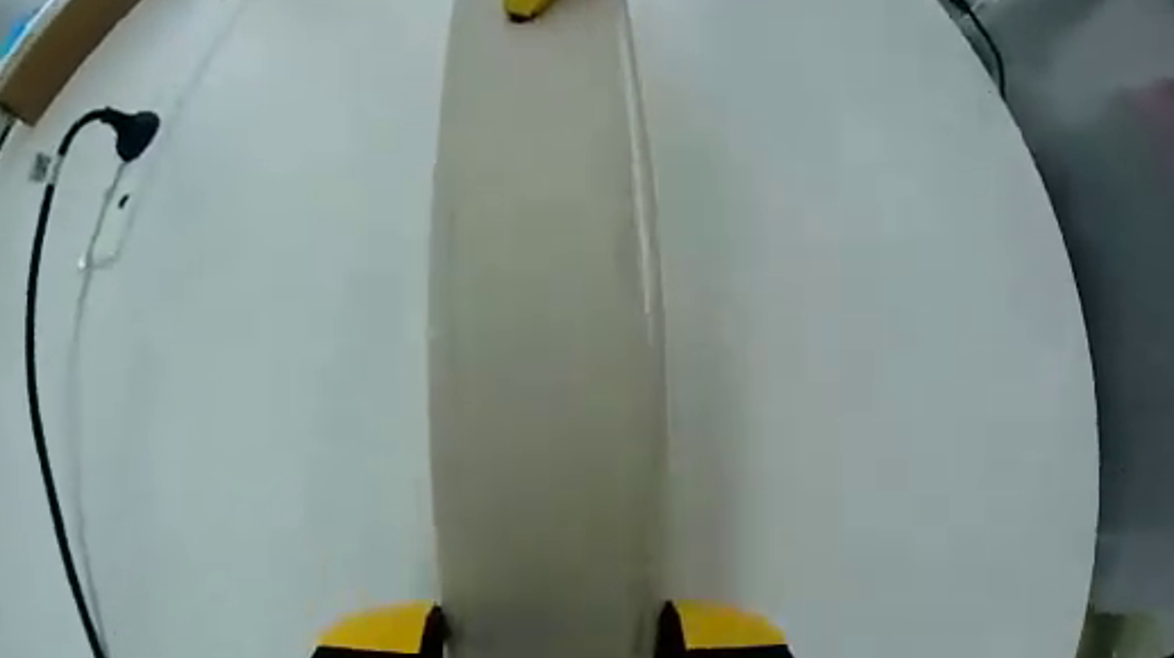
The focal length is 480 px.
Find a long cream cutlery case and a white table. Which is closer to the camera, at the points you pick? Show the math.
Long cream cutlery case: pixel (543, 339), depth ~ 10.6 cm
White table: pixel (879, 339), depth ~ 15.9 cm
Comparison: 10.6 < 15.9
Closer to the camera: long cream cutlery case
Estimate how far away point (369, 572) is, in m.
0.147
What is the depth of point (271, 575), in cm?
14.7
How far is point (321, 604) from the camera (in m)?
0.145
